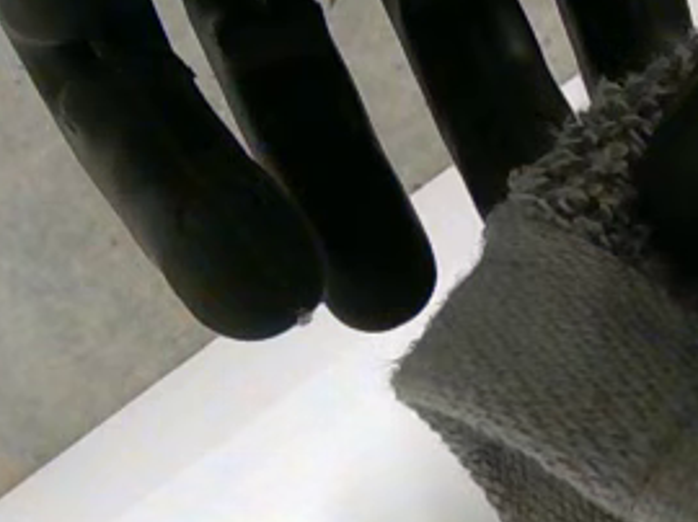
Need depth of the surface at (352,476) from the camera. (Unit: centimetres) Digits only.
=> 27.6
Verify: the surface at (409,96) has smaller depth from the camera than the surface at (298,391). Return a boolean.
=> False
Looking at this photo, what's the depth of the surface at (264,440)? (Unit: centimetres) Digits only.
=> 34.8
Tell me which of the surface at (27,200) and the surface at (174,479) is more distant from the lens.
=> surface at (27,200)
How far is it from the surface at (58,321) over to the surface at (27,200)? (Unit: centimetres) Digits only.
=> 6.0
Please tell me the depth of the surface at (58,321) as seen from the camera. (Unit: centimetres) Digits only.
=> 52.6
